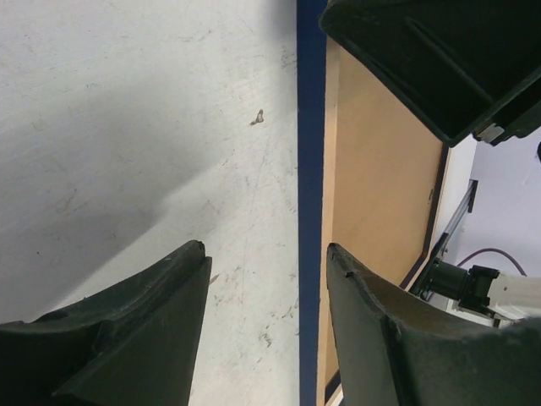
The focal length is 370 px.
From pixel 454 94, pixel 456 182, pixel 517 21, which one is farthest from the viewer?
pixel 456 182

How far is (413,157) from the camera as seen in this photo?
1.362 ft

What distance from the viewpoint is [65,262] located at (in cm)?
13.4

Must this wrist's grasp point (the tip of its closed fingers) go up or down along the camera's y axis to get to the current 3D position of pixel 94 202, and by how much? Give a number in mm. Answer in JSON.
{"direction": "up", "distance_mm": 19}

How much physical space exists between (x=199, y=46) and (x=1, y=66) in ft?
0.240

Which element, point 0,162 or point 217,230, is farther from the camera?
point 217,230

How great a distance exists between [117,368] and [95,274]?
8.6 centimetres

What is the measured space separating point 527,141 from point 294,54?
75.4 centimetres

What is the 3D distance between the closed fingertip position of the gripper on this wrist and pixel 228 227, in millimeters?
56

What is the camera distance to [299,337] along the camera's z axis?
0.314 m

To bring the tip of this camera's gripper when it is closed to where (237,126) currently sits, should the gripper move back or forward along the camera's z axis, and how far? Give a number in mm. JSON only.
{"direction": "forward", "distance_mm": 35}

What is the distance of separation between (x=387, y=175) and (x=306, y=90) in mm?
183

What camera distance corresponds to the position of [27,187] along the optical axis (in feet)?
0.384

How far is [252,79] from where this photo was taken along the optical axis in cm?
18.4

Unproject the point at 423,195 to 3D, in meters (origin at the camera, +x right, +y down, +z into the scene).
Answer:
(0.210, -0.010, 0.497)

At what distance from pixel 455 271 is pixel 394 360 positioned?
0.682 m

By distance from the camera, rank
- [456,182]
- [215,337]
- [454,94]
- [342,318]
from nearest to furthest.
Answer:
[342,318]
[454,94]
[215,337]
[456,182]

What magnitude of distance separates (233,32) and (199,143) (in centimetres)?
5.2

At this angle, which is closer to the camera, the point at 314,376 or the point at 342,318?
the point at 342,318

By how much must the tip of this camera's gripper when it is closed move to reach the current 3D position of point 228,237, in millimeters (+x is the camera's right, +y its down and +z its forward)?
(-21, 0, 54)

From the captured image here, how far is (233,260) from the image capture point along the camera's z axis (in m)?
0.213

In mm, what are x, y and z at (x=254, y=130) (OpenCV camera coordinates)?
(-8, -38, 196)

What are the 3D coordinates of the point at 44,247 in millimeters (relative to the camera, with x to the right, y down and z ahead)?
(-78, 15, 126)

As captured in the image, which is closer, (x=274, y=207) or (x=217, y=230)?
(x=217, y=230)

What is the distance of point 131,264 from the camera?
0.157 meters

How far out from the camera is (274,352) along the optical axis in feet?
0.936

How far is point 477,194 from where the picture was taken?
2.867 feet
